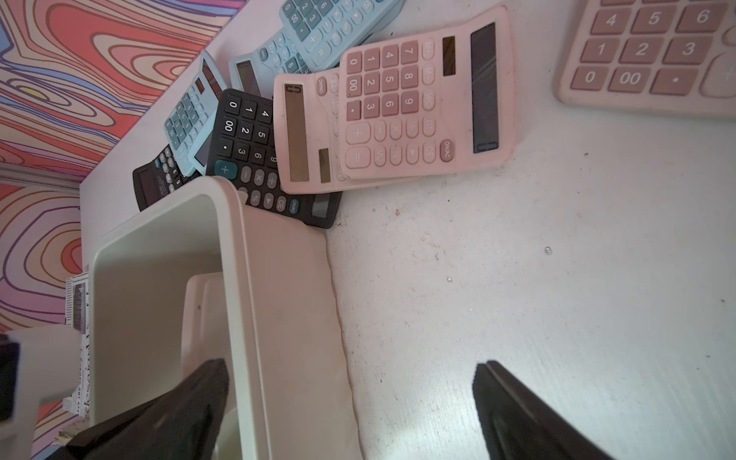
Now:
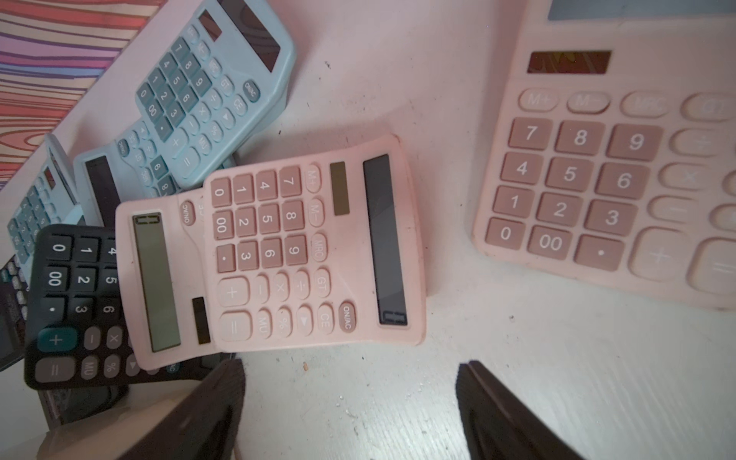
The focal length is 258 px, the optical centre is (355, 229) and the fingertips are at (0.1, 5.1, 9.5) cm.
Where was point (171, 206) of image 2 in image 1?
[309, 81]
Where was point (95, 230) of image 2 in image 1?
[254, 97]
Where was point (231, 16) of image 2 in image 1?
out of view
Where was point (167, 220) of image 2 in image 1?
[306, 90]
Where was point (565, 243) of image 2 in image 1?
[643, 76]
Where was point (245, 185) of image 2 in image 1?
[374, 56]
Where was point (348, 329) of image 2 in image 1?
[446, 159]
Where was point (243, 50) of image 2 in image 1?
out of view
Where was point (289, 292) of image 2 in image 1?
[402, 133]
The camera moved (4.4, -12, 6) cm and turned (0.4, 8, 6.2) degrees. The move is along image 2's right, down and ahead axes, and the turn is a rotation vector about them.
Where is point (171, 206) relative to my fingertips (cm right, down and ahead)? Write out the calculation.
Match in image 1: (309, 81)
Lens distortion: small, but non-square pixels can throw off triangulation
Depth by eye ≈ 20.3 cm
Right of the camera = (x - centre x) · depth / focal length = (171 - 355) · 20.3 / 258 = -14.5 cm
Down from the camera = (y - centre y) · depth / focal length = (206 - 229) · 20.3 / 258 = -1.8 cm
From the fingertips = (right, down, depth) - fingertips = (-14.5, -1.8, 20.3) - (0.1, 5.1, 9.5) = (-14.6, -6.9, 10.8) cm
Would closing now pinch that exact spot? no
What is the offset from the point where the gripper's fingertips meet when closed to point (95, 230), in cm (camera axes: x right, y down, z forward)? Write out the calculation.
Match in image 1: (254, 97)
Lens distortion: small, but non-square pixels can throw off triangulation
Depth by eye ≈ 20.6 cm
Right of the camera = (x - centre x) · depth / focal length = (95 - 355) · 20.6 / 258 = -20.8 cm
Down from the camera = (y - centre y) · depth / focal length = (230 - 229) · 20.6 / 258 = 0.1 cm
From the fingertips = (right, down, depth) - fingertips = (-20.8, 0.1, 20.6) - (0.1, 5.1, 9.5) = (-20.9, -5.0, 11.1) cm
Would closing now pinch that exact spot? no
